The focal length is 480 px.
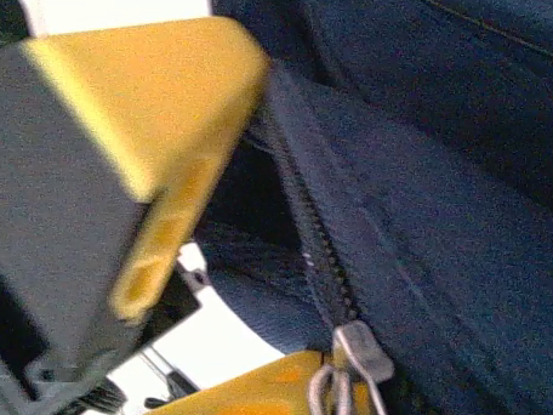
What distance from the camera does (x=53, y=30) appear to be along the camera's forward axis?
47.3 cm

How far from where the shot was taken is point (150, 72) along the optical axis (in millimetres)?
91

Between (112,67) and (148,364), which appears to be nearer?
(112,67)

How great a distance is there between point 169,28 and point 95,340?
0.063 metres

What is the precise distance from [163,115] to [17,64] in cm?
2.7

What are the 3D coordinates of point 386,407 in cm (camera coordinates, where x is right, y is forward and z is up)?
(1.6, 7.0, -3.0)

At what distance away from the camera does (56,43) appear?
86mm

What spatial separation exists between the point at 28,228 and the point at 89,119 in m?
0.024

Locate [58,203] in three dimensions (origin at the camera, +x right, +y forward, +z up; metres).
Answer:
(-0.038, 0.088, 0.001)

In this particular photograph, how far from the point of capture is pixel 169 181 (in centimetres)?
8.4

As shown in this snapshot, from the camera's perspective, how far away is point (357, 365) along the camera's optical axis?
0.076 m

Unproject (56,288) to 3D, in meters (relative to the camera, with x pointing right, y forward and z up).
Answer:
(-0.039, 0.089, -0.014)

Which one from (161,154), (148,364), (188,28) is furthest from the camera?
(148,364)

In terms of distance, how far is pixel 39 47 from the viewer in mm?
86

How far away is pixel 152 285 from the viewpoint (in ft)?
0.342

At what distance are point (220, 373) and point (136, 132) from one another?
404mm

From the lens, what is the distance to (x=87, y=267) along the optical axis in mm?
87

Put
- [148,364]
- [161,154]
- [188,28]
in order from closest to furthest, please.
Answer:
[161,154], [188,28], [148,364]

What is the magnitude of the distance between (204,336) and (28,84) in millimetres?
387

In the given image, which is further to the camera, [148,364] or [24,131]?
[148,364]

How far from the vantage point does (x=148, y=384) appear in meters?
0.623

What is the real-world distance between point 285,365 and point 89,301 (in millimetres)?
36
